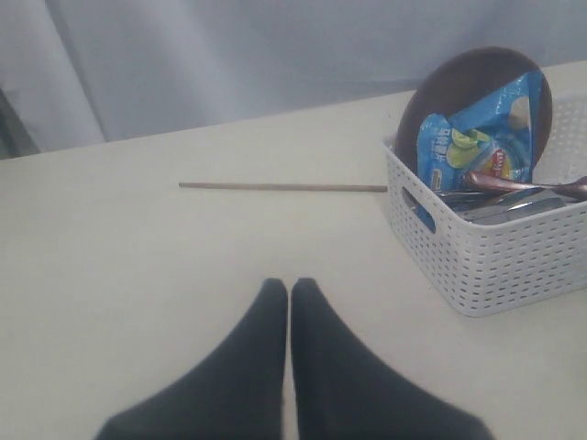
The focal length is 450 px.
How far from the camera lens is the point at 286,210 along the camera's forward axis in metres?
0.450

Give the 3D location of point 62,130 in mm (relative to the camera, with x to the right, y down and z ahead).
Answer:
(-332, -100, 661)

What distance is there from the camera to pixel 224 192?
492 mm

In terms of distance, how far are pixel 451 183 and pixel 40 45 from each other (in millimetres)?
547

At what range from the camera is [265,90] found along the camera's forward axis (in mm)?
689

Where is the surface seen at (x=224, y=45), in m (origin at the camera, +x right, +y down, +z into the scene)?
(-0.096, -0.219, 0.642)

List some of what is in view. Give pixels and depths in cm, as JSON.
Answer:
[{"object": "basket", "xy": [477, 261], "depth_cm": 29.6}]

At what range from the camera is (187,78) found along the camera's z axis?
0.658 m

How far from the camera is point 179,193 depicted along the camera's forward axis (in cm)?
49.9

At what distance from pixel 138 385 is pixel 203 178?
261mm

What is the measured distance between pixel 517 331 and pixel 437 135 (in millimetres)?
144

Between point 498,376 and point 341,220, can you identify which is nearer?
point 498,376

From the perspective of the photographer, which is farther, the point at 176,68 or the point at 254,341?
the point at 176,68

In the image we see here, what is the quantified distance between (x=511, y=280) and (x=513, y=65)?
0.530ft

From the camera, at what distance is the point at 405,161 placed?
35.7 cm

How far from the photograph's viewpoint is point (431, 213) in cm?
31.2

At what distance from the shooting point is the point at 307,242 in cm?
40.6

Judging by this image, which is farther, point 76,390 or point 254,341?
point 76,390
